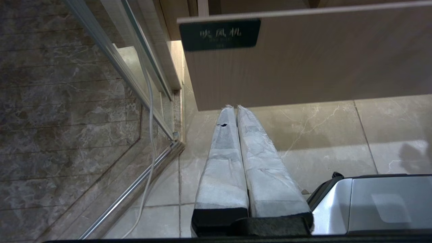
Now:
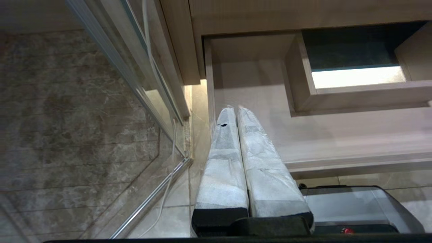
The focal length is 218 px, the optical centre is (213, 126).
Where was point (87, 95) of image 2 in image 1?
[52, 65]
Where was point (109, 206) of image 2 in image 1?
[72, 205]
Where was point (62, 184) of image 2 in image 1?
[11, 176]
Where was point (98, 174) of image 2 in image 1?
[59, 163]
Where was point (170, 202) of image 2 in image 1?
[153, 200]
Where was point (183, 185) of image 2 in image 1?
[170, 178]
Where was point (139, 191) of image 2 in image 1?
[112, 186]
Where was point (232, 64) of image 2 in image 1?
[235, 8]
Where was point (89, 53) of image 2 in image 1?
[58, 16]
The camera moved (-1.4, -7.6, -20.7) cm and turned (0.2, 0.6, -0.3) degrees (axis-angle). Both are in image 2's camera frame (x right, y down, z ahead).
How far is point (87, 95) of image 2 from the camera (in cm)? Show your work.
Same point in image 1: (52, 65)
Lens distortion: small
With the camera's turn undone = (52, 65) rotated by (-0.2, -0.6, 0.3) degrees = (49, 64)
Disparity in x = 49 − 87 = -38 px
Pixels from centre = 49 − 213 = -164 px
Depth = (focal length × move right − pixels from centre × move ahead) ÷ disparity = (218 × (-1.4) − (-164) × (-20.7)) ÷ (-38) = (-305.2 − 3394.8) ÷ (-38) = -3700 ÷ (-38) = 97.4 cm
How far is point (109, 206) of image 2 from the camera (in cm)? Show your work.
Same point in image 1: (72, 205)
Lens distortion: small
With the camera's turn undone = (72, 205) rotated by (-0.2, -0.6, 0.3) degrees = (68, 206)
Disparity in x = 68 − 109 = -41 px
Pixels from centre = 68 − 213 = -145 px
Depth = (focal length × move right − pixels from centre × move ahead) ÷ disparity = (218 × (-1.4) − (-145) × (-20.7)) ÷ (-41) = (-305.2 − 3001.5) ÷ (-41) = -3306.7 ÷ (-41) = 80.7 cm
